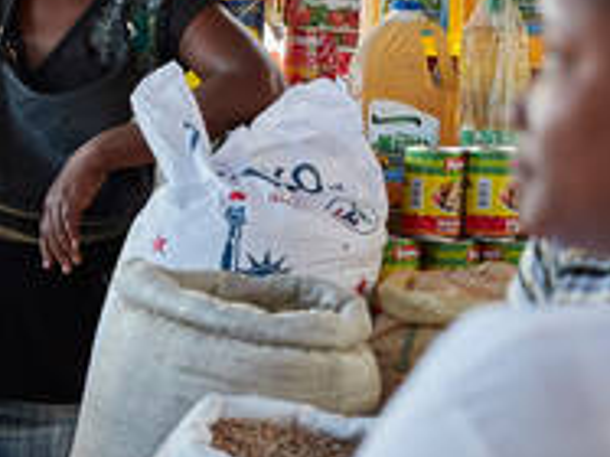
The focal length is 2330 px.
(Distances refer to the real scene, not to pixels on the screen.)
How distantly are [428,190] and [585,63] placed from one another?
2.09 meters

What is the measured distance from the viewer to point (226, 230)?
3.53 m

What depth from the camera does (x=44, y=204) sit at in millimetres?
3756

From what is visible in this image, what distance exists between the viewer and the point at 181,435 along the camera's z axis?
2.82m

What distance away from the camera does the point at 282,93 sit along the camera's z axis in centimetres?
387

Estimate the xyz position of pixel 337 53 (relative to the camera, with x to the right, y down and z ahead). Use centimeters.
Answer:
(6, -33, 438)

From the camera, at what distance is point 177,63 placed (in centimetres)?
387

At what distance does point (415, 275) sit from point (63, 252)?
0.56 m

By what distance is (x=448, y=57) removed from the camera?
164 inches

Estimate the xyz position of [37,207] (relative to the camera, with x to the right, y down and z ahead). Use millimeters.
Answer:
(-434, -35, 3772)

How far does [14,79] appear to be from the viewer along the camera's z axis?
12.4 feet

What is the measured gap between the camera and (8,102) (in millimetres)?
3785

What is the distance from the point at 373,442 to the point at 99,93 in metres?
2.27

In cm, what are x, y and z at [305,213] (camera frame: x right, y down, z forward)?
(0, -2, 351)

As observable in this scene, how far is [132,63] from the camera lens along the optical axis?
3.81 meters

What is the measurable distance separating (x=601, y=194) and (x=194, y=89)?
233 centimetres
